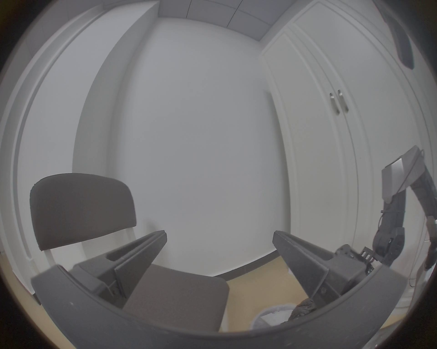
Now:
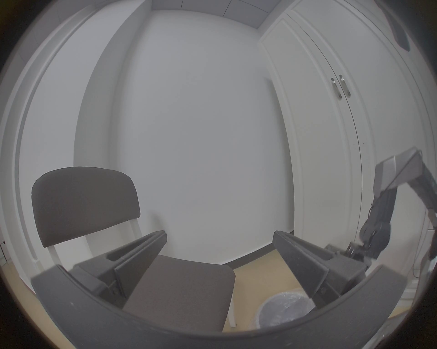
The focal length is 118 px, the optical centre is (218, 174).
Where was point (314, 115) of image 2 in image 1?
[312, 129]
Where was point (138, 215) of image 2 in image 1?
[134, 224]
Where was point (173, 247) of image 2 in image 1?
[168, 256]
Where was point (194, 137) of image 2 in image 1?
[192, 148]
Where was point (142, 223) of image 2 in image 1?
[138, 232]
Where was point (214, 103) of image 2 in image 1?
[214, 114]
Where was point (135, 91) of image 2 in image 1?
[137, 99]
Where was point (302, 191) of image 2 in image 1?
[298, 204]
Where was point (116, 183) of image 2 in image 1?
[113, 191]
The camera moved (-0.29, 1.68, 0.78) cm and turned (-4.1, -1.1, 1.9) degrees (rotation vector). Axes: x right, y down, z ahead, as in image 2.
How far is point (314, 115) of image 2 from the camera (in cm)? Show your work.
In image 1: (312, 129)
Lens distortion: too large to triangulate
Depth by eye ≈ 45.8 cm
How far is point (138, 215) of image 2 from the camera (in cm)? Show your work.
In image 1: (134, 224)
Lens distortion: too large to triangulate
Depth by eye ≈ 41.2 cm
